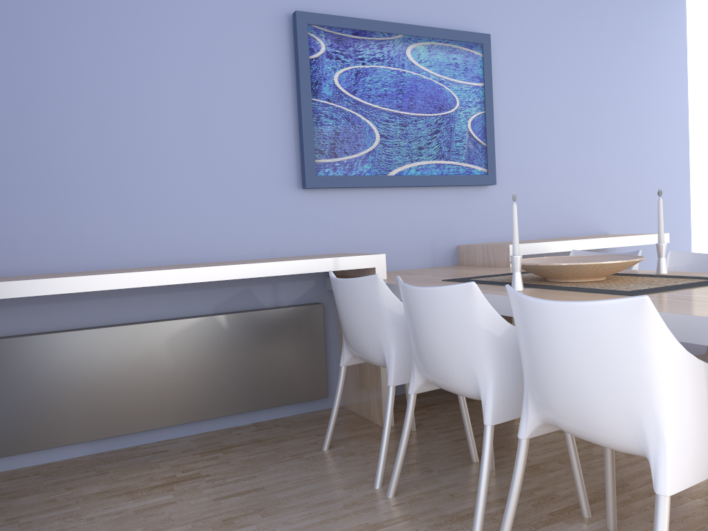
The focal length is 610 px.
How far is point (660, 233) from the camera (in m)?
2.462
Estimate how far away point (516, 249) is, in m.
2.123
